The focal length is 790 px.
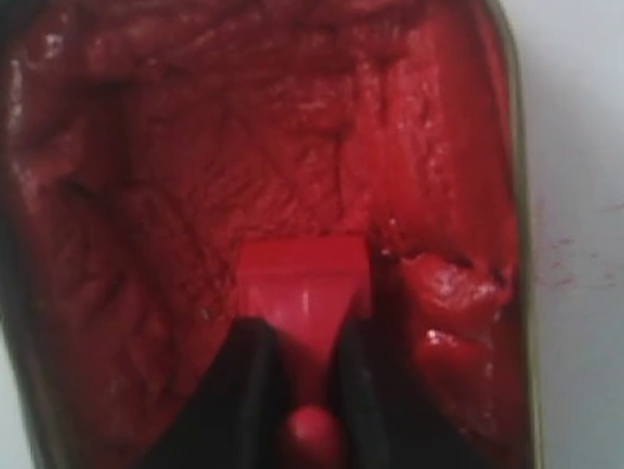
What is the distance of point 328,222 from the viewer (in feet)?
0.40

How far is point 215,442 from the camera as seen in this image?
0.276 ft

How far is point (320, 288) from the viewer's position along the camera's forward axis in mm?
112

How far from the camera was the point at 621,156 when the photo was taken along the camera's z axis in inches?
4.71

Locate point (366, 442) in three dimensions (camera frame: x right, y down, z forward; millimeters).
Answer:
(6, 22, 86)

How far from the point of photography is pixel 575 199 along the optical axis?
0.400 feet

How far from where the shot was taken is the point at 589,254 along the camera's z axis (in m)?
0.12

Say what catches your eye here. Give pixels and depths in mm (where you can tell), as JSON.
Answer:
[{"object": "open red tin", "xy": [193, 97]}, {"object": "red stamp", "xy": [302, 281], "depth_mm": 112}]

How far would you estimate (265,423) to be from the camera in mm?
93

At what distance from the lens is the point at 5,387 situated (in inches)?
5.27

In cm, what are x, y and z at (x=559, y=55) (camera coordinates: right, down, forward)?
(3.6, -2.6, 11.5)
